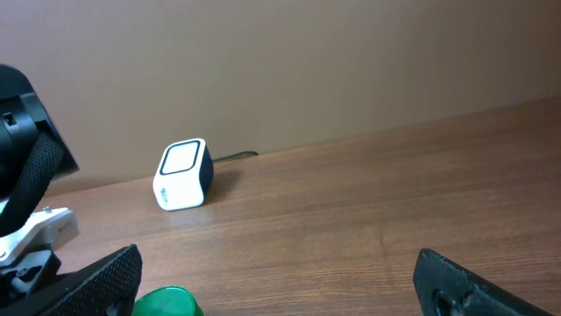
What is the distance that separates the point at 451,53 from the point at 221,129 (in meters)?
0.486

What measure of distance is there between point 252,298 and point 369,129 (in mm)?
436

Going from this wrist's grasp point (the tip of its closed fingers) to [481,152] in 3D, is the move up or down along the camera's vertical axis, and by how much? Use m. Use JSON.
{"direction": "up", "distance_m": 0.042}

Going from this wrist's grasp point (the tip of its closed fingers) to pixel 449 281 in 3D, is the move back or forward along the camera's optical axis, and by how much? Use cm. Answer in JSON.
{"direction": "back", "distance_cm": 1.9}

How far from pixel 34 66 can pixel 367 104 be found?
0.700 meters

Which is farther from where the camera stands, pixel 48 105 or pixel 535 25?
pixel 48 105

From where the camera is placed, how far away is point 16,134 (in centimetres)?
14.4

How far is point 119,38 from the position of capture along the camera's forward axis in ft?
1.817

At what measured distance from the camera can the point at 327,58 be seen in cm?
55.2

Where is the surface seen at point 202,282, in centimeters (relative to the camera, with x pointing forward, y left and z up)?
(34.8, 9.2, -15.4)

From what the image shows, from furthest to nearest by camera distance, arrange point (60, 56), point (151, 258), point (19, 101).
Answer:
1. point (60, 56)
2. point (151, 258)
3. point (19, 101)

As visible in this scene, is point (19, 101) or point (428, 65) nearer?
point (19, 101)

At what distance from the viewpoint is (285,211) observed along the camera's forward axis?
43.7 centimetres

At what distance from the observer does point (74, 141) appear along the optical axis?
2.191 feet

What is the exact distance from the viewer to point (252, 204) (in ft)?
1.563

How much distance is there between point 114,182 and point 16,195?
0.627m

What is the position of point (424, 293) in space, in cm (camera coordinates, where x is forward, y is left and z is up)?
(8.8, -4.6, -4.3)

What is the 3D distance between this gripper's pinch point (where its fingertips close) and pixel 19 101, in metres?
0.158

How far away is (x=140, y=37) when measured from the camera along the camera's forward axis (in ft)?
1.807

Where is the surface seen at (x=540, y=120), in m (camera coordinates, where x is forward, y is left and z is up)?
(0.493, -0.460, 0.063)

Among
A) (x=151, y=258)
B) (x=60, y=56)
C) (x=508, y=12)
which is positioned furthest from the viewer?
(x=60, y=56)

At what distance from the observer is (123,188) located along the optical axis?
0.675 m

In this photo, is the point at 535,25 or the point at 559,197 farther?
the point at 535,25

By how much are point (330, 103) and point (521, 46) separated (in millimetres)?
360

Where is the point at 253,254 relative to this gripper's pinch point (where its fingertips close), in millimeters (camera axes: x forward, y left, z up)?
(274, 31, -92)

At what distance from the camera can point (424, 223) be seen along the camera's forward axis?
347 mm

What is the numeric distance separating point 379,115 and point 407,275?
1.252ft
